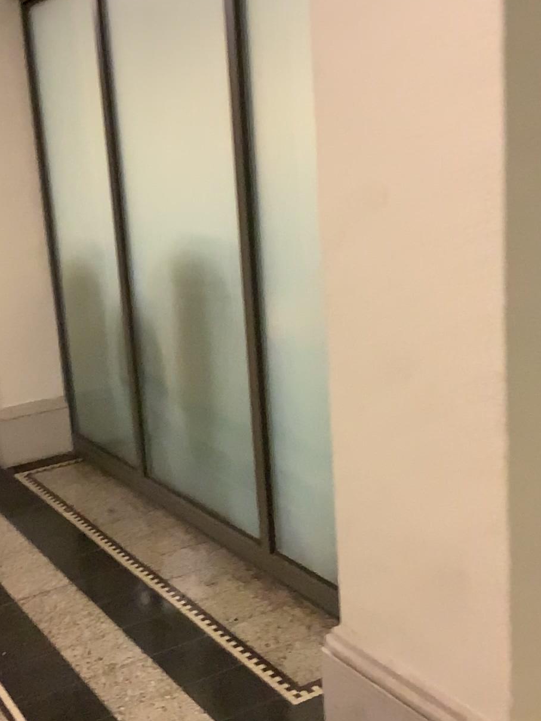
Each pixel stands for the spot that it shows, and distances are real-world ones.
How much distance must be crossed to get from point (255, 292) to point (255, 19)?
0.83 m

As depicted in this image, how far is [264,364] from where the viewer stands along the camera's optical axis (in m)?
3.07

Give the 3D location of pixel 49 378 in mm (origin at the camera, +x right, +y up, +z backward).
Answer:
(-1098, -86, -4682)

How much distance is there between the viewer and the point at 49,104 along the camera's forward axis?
4.36 m

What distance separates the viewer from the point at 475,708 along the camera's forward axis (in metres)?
1.95

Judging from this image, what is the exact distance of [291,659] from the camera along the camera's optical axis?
2.73m

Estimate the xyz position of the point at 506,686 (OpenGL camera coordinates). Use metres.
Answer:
(0.45, -0.63, -1.88)

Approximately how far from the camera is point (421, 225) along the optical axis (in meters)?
1.83

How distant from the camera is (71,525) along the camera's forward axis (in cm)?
381

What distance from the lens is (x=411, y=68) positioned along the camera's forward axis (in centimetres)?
177

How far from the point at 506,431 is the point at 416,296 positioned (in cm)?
31

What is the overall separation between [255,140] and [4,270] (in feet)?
6.64

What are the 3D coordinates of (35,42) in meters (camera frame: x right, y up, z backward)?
(-1.09, 1.48, -4.35)

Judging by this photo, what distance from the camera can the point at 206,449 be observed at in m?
3.51

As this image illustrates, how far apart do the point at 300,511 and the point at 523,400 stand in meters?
1.34

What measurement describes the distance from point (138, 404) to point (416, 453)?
222 centimetres

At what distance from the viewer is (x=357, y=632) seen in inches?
88.9
